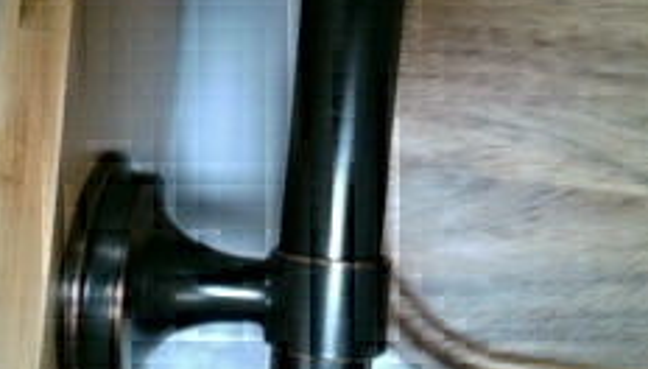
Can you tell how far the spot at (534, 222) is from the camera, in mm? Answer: 246 millimetres.
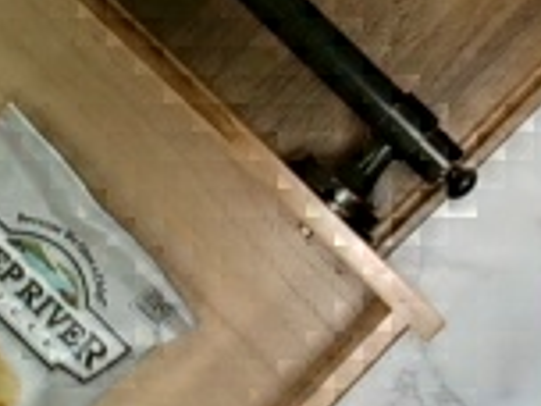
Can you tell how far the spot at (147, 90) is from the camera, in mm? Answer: 535 millimetres.
